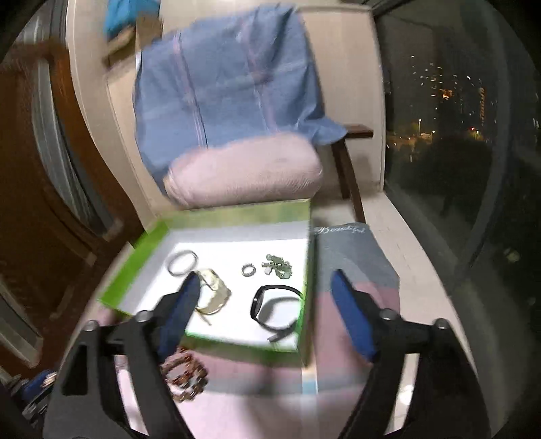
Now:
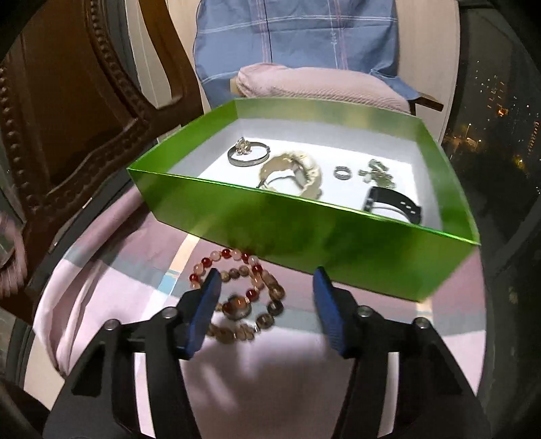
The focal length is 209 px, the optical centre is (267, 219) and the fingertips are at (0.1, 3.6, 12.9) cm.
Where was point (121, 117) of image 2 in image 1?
[80, 252]
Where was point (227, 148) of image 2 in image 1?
[167, 258]
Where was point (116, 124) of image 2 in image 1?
[79, 259]
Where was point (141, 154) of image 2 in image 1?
[104, 280]
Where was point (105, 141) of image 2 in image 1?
[76, 275]
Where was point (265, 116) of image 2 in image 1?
[189, 226]
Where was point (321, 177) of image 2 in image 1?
[222, 286]
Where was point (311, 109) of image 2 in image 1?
[218, 218]
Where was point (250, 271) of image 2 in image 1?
[184, 360]
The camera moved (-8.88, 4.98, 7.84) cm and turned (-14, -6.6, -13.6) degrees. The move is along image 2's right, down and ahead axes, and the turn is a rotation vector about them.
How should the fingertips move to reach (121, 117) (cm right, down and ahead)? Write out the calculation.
Same point in image 1: (80, 252)
Lens distortion: too large to triangulate
Depth: about 18.2 cm
Right of the camera: about -17.6 cm
Down from the camera: about -12.3 cm
From the fingertips = (right, down, depth) - fingertips = (-17.6, -12.3, 18.2) - (0.1, 3.6, 12.9) = (-17.7, -15.9, 5.3) cm
Is that point where the fingertips would close? no
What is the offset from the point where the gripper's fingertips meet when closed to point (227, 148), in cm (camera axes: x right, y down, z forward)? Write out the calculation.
Same point in image 1: (167, 258)
Lens distortion: too large to triangulate
Depth: about 30.0 cm
Right of the camera: about -6.1 cm
Down from the camera: about -10.8 cm
From the fingertips = (right, down, depth) - fingertips = (-6.1, -10.8, 30.0) - (0.1, 3.6, 12.9) = (-6.2, -14.4, 17.1) cm
Is that point where the fingertips would close? no
